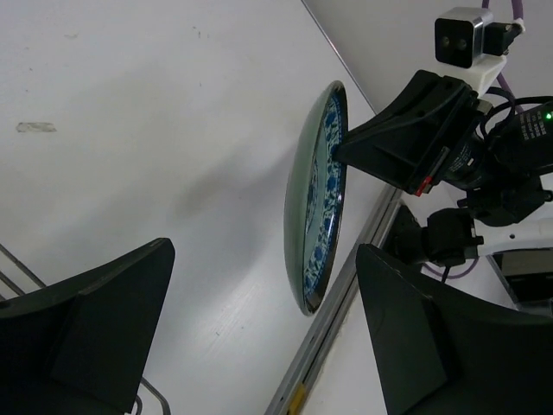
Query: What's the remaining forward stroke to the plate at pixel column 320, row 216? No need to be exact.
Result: 9 cm
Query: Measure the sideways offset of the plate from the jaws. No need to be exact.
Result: Right by 4 cm
